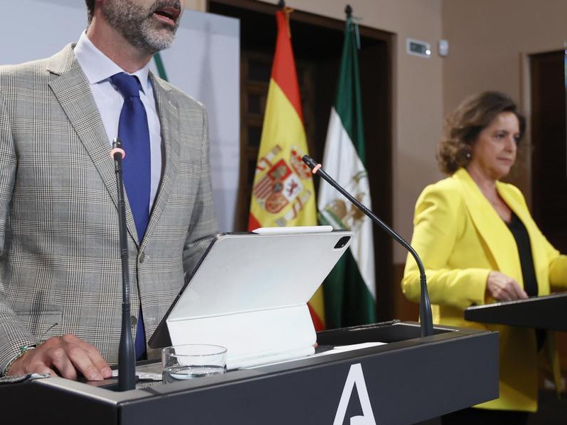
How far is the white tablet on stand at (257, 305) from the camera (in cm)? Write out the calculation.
Edges: (172, 344), (353, 234)
Physical size across the view: about 32.7 cm
Size in pixels = sqrt((353 - 172)^2 + (344 - 234)^2) = 212 px
Focal length: about 760 px
Depth = focal length * physical size / size in pixels = 760 * 32.7 / 212 = 117.2 cm
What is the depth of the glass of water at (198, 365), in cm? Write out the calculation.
Edges: (162, 365), (227, 356)
Physical size across the view: about 8.9 cm
Size in pixels = sqrt((227 - 162)^2 + (365 - 356)^2) = 66 px
Depth = focal length * physical size / size in pixels = 760 * 8.9 / 66 = 102.5 cm
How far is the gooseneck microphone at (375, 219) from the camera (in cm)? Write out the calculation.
Edges: (305, 155), (430, 334)
Physical size across the view: about 39.4 cm
Size in pixels = sqrt((430 - 305)^2 + (334 - 155)^2) = 218 px
Depth = focal length * physical size / size in pixels = 760 * 39.4 / 218 = 137.4 cm
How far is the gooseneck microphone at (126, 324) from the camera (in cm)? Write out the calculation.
Edges: (119, 140), (127, 391)
Physical size across the view: about 32.6 cm
Size in pixels = sqrt((127 - 119)^2 + (391 - 140)^2) = 251 px
Depth = focal length * physical size / size in pixels = 760 * 32.6 / 251 = 98.7 cm
